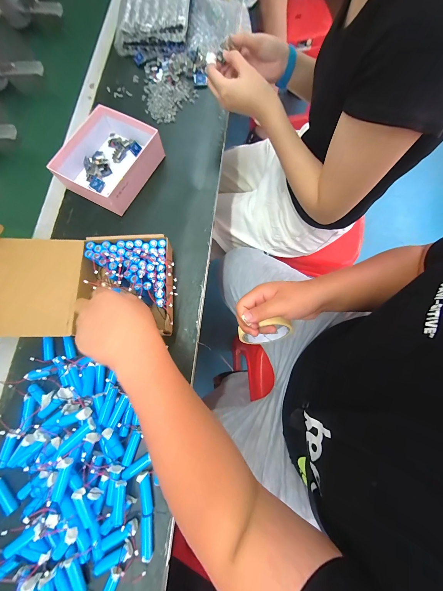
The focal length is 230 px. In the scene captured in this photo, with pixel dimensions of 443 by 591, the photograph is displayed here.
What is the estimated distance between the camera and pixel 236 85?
0.386 metres

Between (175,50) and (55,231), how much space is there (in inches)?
19.58

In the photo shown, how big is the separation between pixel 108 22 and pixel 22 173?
40.4 centimetres

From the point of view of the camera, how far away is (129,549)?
1.052 feet

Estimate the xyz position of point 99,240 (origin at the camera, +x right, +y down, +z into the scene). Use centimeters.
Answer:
(-20.3, -9.1, 39.0)

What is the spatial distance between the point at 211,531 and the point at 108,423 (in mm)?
201

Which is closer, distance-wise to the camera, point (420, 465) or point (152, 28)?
point (420, 465)

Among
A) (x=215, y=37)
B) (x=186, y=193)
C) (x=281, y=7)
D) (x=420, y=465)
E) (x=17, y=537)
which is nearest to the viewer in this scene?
(x=420, y=465)

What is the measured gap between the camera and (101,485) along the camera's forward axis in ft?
1.118

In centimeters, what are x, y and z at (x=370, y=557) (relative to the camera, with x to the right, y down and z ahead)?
(11.1, 19.5, 17.4)

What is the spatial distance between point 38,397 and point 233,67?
628 mm

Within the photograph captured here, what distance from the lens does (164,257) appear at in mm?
380

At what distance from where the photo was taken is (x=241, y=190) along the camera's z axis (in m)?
0.746

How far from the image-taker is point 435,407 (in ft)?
0.611

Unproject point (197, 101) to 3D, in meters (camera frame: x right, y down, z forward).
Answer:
(-0.054, -0.432, 0.522)

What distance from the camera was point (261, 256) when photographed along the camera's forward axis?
59.7 cm

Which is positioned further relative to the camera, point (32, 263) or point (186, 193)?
point (186, 193)

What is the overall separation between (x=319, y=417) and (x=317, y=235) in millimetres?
454

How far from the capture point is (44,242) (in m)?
0.386

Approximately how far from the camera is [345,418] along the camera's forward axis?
0.262 metres

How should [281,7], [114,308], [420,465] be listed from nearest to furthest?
[420,465] < [114,308] < [281,7]

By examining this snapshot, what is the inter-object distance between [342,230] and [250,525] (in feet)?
2.004

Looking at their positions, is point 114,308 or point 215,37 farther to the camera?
point 215,37
